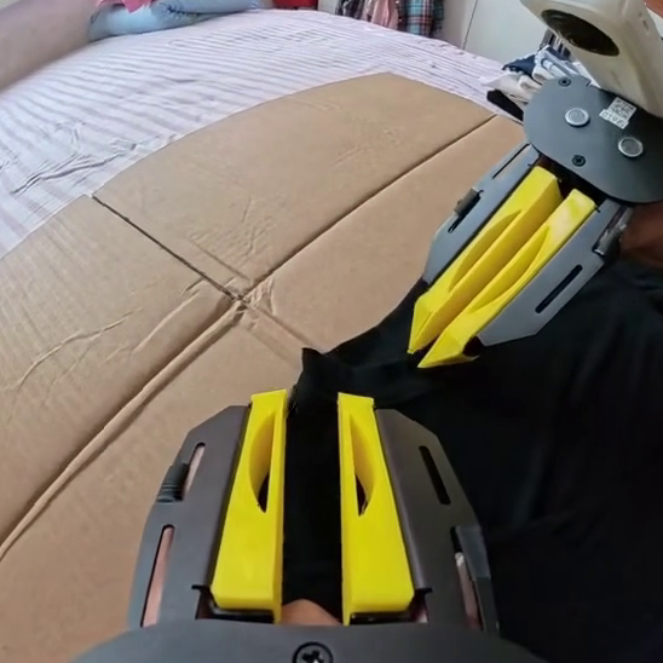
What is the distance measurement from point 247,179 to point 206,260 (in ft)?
0.47

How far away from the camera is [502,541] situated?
195 millimetres

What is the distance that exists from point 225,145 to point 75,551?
0.50 metres

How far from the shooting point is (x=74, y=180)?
1.477 feet

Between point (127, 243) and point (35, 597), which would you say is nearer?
point (35, 597)

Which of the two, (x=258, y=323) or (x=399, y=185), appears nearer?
(x=258, y=323)

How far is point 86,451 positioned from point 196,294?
6.43 inches

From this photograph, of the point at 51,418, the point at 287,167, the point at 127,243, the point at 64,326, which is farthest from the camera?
the point at 287,167

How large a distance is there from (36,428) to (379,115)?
0.66 m

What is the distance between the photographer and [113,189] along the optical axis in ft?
1.23

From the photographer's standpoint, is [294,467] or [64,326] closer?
[294,467]

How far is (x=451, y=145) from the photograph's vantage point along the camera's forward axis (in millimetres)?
526

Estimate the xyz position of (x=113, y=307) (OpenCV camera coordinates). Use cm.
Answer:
(-19.9, -2.9, 27.6)

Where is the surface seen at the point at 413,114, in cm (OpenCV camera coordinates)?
(15.8, -41.5, 58.2)

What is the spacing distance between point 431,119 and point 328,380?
0.59m

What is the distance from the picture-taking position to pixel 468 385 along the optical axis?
0.26 m

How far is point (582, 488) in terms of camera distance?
22.1 cm

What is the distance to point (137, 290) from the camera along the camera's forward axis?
28.9 centimetres

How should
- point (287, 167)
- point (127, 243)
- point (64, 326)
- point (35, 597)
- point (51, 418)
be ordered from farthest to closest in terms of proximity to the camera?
point (287, 167)
point (127, 243)
point (64, 326)
point (51, 418)
point (35, 597)

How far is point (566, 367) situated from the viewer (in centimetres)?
28.7

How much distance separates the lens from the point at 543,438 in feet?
0.80

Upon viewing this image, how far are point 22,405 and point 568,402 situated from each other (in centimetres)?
48.5

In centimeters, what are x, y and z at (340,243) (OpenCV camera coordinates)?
(1.0, -9.0, 34.9)
